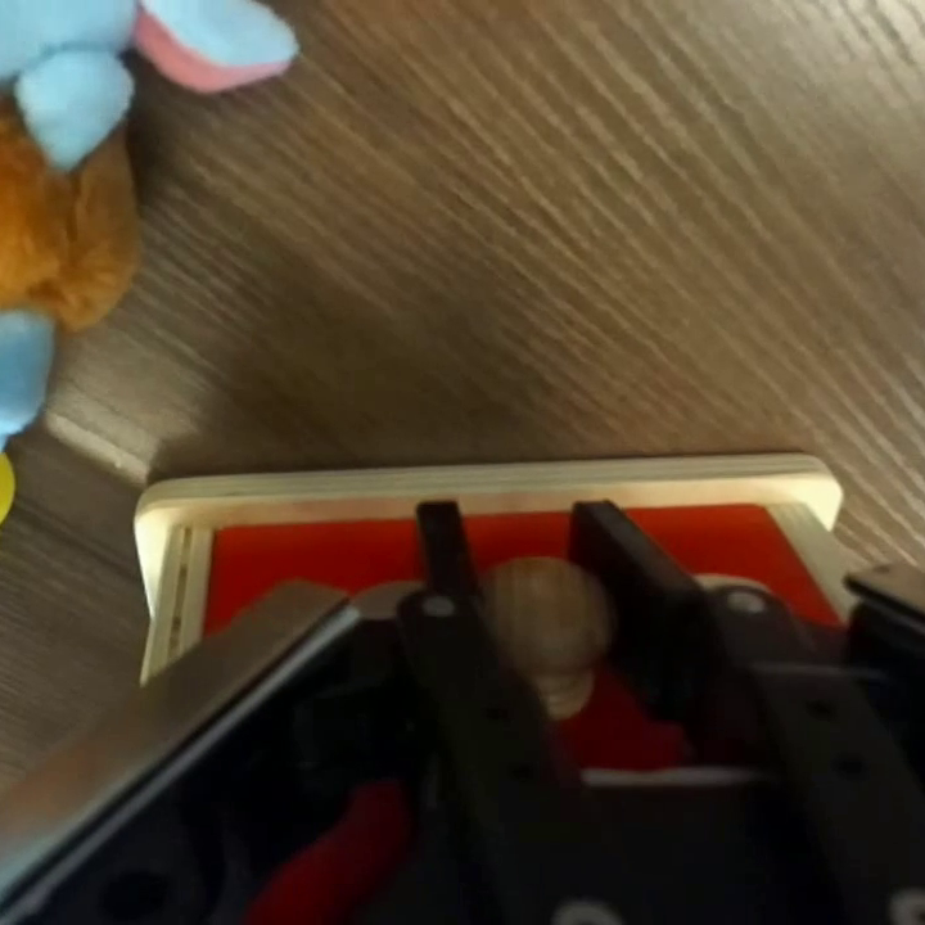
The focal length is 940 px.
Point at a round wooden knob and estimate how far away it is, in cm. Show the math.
Pixel: (549, 612)
Opposite edges: (519, 559), (592, 690)
Apparent size = √((592 - 519)² + (690 - 559)²) = 150 px
True size ≈ 2.4 cm
Depth = focal length × true size / apparent size = 940 × 2.4 / 150 = 15.0 cm
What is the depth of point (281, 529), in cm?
19.6
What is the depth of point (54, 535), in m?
0.212
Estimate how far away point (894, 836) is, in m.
0.077
